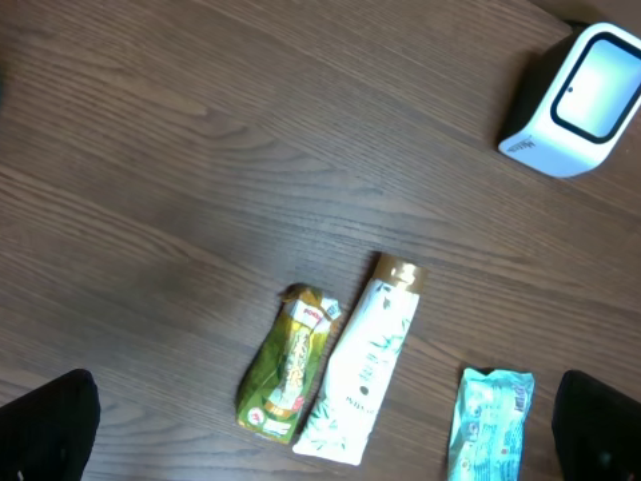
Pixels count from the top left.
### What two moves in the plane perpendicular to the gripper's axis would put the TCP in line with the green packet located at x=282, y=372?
Left: 3.2 cm; down: 19.9 cm.

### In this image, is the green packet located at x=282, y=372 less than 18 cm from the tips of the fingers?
No.

